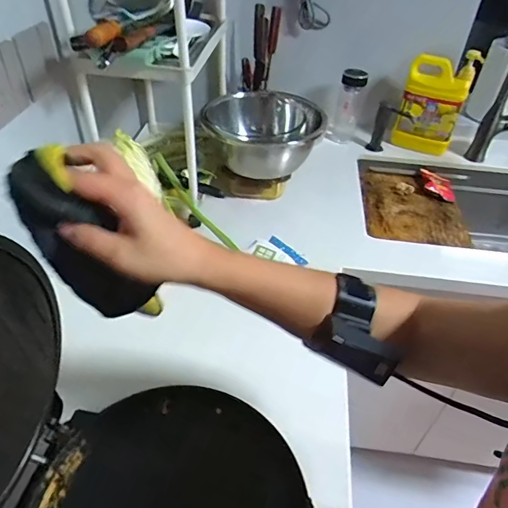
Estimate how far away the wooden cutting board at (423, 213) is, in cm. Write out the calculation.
Endpoints: (360, 175), (471, 247)
Physical size ≈ 31.9 cm
Apparent size = √((471 − 360)² + (247 − 175)²) = 132 px
Focal length ≈ 420 px
Distance = focal length × physical size / apparent size = 420 × 31.9 / 132 = 101.5 cm
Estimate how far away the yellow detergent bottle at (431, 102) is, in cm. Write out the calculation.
Endpoints: (471, 49), (428, 154)
Physical size ≈ 27.7 cm
Apparent size = √((471 − 428)² + (154 − 49)²) = 113 px
Distance = focal length × physical size / apparent size = 420 × 27.7 / 113 = 103.0 cm
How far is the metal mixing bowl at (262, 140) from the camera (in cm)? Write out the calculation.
Endpoints: (200, 122), (327, 122)
Physical size ≈ 26.4 cm
Apparent size = 327 − 200 = 127 px
Distance = focal length × physical size / apparent size = 420 × 26.4 / 127 = 87.3 cm
